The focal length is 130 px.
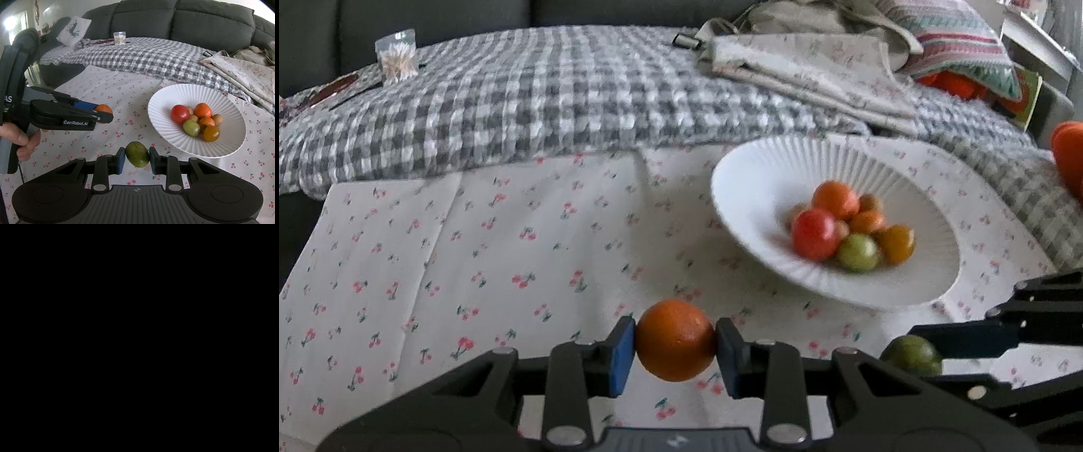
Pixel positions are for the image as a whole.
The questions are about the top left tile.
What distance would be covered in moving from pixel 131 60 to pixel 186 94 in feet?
0.915

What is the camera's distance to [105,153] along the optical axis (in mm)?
226

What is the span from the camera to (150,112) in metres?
0.239

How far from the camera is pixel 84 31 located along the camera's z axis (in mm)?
1027

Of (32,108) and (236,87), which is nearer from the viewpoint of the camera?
(32,108)

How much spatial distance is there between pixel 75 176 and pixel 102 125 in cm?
22.3

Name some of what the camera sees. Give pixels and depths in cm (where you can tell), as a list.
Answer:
- white ribbed plate (172, 96): 29.5 cm
- green oval fruit (137, 153): 12.9 cm
- orange fruit (104, 109)

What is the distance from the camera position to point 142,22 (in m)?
0.813

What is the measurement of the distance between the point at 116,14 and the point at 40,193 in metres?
1.351

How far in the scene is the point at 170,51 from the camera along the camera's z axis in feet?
1.551

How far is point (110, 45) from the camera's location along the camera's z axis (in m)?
0.638

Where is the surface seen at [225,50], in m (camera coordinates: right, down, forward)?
(0.544, -0.421, 0.571)

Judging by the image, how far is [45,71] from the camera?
3.370 feet

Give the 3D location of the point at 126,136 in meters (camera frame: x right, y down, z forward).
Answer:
(-0.023, 0.035, 0.254)

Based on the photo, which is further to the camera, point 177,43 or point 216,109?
point 177,43

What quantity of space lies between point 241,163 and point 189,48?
65.4cm

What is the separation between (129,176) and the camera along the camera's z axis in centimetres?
19.1

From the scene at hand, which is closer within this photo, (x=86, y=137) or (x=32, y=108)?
(x=32, y=108)
